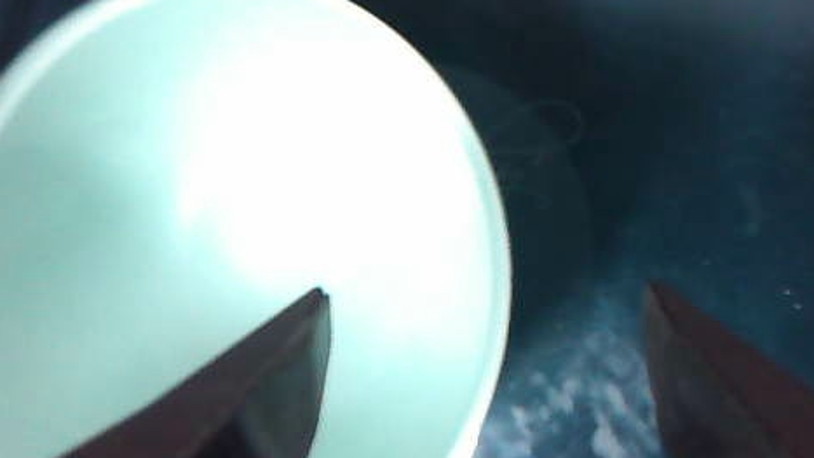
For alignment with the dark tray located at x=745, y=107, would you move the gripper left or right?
Right for the dark tray.
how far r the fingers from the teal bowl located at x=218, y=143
approx 11.0 centimetres
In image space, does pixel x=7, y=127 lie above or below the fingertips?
Pixel x=7, y=127 appears above the fingertips in the picture.
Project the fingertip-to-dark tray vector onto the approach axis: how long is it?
It's 6.9 centimetres.
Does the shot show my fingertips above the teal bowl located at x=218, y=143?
No.
